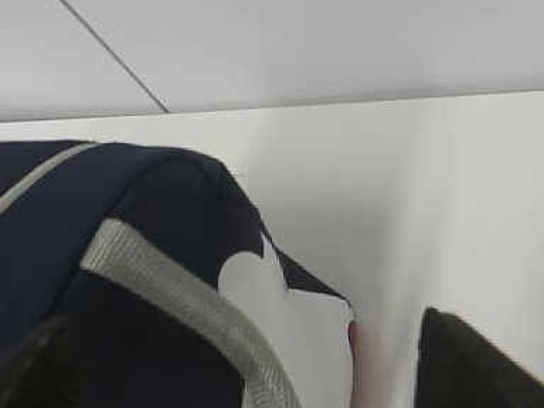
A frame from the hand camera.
| the handle at (x=223, y=332) distance from viewpoint | 9.0 inches |
| depth reading for the spot at (x=393, y=196) | 17.3 inches |
| more remote of the spot at (x=252, y=251) and the spot at (x=248, y=343) | The spot at (x=252, y=251) |
